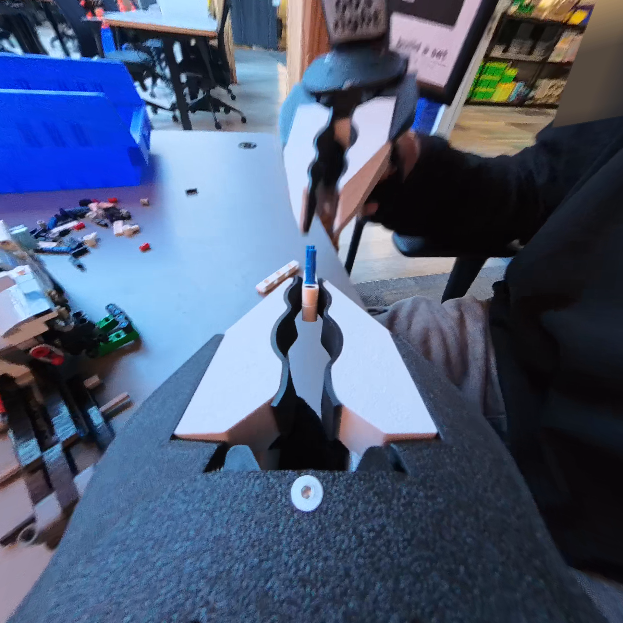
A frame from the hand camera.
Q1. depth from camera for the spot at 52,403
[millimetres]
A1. 149 mm, roughly.

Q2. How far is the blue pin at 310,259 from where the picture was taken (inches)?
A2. 4.9 in.

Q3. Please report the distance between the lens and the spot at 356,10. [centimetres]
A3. Maybe 17.3 cm.

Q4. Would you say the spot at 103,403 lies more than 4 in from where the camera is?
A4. yes

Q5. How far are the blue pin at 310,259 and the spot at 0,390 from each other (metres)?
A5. Roughly 0.196 m.

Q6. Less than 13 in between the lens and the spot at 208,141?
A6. no

